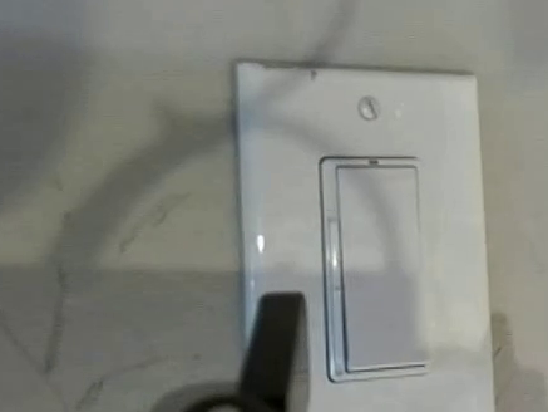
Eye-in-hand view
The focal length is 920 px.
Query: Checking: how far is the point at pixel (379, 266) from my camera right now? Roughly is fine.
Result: Depth: 27 centimeters.
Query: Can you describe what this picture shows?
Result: A white light switch with a wide paddle and a rectangular cover plate is mounted on a pale surface, with a dark object and shadows in front of it.
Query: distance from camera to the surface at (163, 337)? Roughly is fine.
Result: 26 centimeters or so.
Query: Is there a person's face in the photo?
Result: No, there isn't.
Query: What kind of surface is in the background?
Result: A pale, marked wall
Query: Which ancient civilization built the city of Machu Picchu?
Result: The Inca civilization built Machu Picchu in the 15th century.
